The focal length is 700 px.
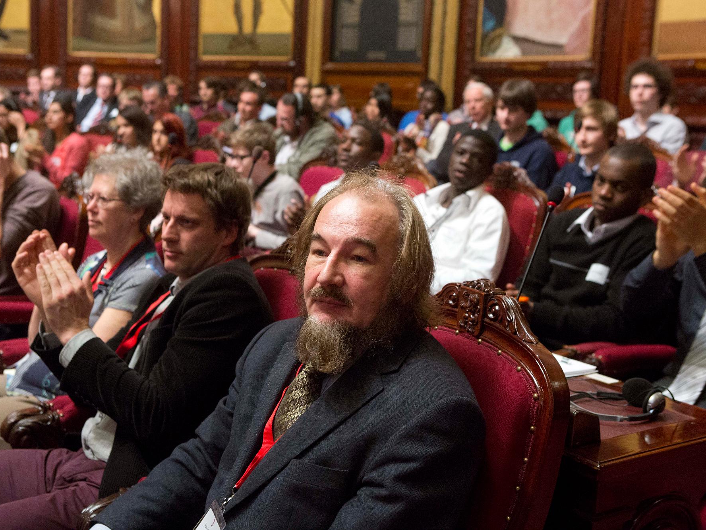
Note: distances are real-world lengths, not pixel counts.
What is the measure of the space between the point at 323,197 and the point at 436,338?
368mm

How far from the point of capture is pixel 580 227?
9.01ft

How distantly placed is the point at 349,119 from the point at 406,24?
6.64 ft

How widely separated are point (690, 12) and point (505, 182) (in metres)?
4.65

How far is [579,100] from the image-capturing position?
20.5ft

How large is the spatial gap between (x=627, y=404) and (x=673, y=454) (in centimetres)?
24

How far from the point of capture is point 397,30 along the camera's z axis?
29.8 ft

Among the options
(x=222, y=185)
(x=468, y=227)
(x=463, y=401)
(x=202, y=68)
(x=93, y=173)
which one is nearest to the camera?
(x=463, y=401)

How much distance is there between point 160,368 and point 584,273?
5.58 ft

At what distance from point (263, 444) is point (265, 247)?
2275 mm

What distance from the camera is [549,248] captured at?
2.83 metres

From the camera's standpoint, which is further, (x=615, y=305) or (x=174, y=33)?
(x=174, y=33)

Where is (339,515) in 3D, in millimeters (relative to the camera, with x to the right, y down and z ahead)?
(-22, 404, 1129)

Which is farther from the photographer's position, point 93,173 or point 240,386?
point 93,173

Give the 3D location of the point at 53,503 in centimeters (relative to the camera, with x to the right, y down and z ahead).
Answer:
(-71, 57, 165)

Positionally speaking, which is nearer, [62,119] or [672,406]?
[672,406]

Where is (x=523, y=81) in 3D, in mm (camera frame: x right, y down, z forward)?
(1103, -1191, 4555)

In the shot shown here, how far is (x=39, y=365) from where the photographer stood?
2208 millimetres

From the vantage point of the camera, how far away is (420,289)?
132cm

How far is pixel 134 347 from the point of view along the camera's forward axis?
6.20ft

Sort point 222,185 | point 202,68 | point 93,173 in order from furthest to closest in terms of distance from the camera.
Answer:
point 202,68 > point 93,173 > point 222,185

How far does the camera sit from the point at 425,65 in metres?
8.82

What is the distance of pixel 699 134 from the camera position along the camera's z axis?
6837 millimetres
